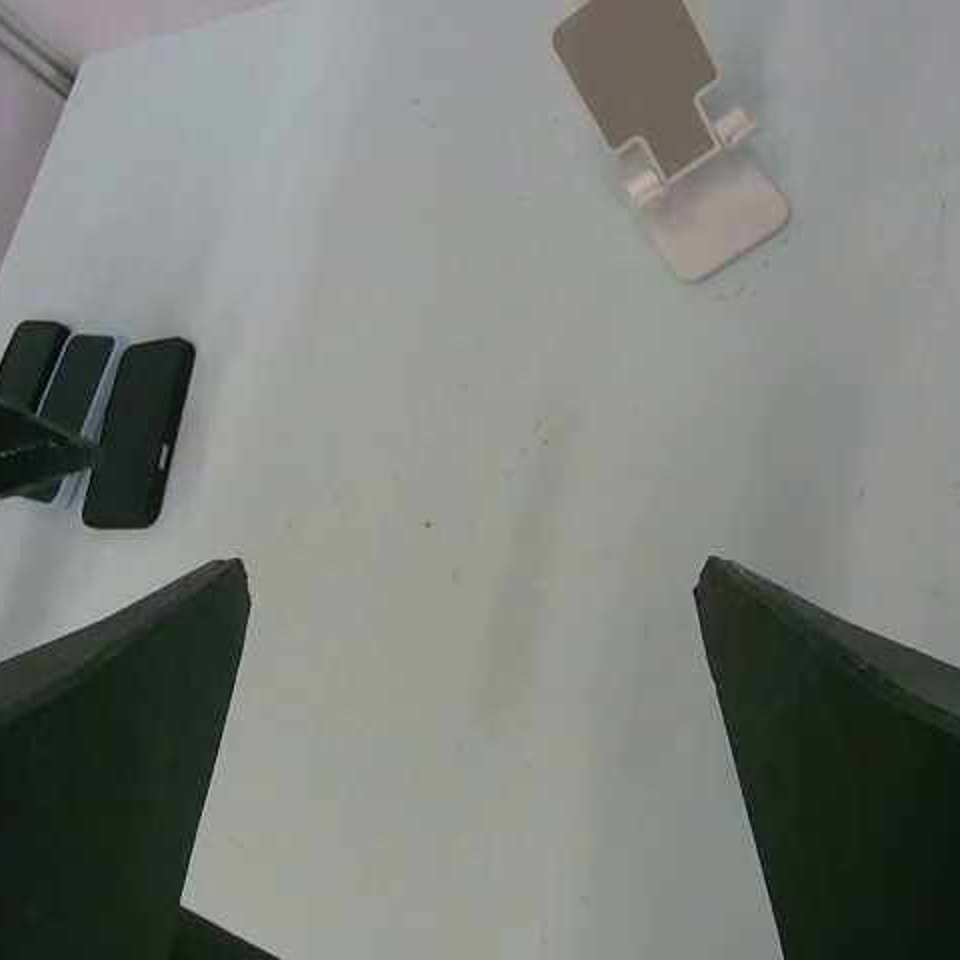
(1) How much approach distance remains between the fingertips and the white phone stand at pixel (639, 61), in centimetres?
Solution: about 30.7 cm
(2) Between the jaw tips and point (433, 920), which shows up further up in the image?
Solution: the jaw tips
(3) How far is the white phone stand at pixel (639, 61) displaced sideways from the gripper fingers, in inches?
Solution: right: 3.1 in
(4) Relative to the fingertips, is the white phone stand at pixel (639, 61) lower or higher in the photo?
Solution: higher
